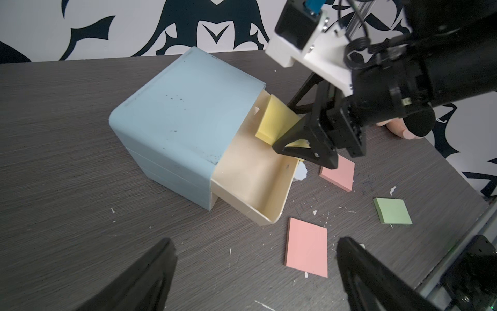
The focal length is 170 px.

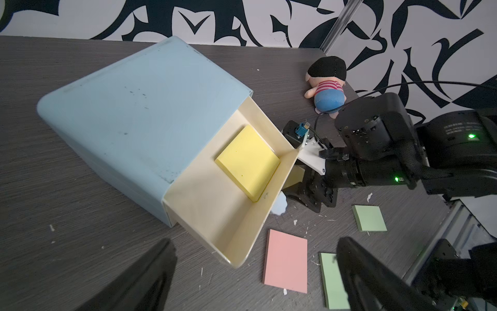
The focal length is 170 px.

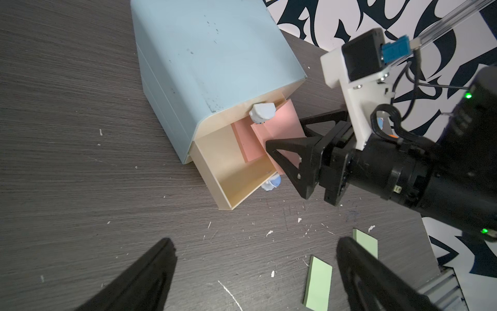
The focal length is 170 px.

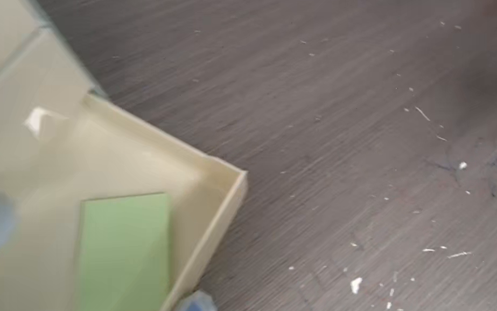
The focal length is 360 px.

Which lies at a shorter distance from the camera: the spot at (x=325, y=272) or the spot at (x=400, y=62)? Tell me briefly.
It's the spot at (x=325, y=272).
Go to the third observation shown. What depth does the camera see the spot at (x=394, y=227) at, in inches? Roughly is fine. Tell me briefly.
It's about 20 inches away.
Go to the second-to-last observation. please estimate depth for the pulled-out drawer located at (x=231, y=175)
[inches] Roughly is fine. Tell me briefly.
10 inches.
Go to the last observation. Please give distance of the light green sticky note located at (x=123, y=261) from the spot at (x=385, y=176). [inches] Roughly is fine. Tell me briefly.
Straight line: 8 inches.
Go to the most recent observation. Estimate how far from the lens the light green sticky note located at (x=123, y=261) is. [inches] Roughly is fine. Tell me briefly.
11 inches from the camera.
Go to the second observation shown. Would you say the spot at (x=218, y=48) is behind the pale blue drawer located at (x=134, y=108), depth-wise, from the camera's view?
yes
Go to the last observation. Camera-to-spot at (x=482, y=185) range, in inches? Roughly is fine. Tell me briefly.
Around 11 inches.
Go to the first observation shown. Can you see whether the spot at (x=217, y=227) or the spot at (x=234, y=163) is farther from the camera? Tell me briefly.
I'd go with the spot at (x=217, y=227).
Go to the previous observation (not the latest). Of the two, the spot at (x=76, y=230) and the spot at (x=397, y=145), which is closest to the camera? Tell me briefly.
The spot at (x=397, y=145), by the look of it.
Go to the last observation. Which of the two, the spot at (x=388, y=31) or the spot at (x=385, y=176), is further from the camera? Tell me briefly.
My answer is the spot at (x=388, y=31).
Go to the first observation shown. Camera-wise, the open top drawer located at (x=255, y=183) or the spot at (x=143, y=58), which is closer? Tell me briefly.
The open top drawer located at (x=255, y=183).
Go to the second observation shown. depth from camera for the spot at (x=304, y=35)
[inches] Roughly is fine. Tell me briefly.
It's about 29 inches away.
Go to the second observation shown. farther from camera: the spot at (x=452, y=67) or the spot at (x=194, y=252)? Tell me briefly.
I think the spot at (x=452, y=67).
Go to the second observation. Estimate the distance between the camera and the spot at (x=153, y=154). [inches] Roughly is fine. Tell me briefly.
Around 6 inches.
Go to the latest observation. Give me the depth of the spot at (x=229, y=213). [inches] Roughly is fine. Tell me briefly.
The camera is 10 inches from the spot at (x=229, y=213).
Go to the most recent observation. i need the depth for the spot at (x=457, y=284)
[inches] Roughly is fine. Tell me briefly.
Depth: 10 inches.
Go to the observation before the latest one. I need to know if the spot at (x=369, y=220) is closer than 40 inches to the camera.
yes
